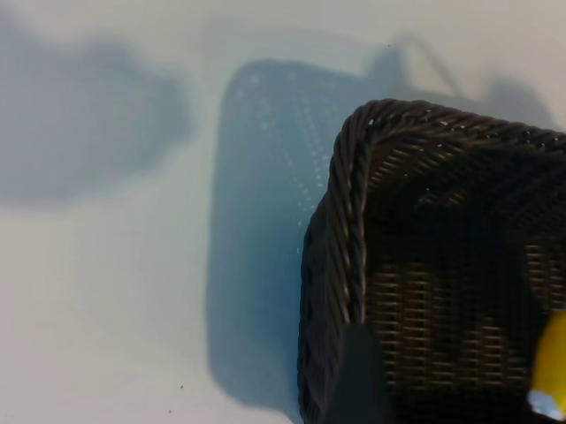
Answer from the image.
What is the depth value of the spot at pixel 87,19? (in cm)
Approximately 18.7 centimetres.
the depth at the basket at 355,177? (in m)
Approximately 0.148 metres.
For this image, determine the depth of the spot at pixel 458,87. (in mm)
Approximately 259 millimetres.
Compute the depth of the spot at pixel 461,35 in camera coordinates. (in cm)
Approximately 26.7 centimetres.
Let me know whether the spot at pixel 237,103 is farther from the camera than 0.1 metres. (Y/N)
Y.
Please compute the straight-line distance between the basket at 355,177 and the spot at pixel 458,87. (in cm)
Approximately 14.5 centimetres.
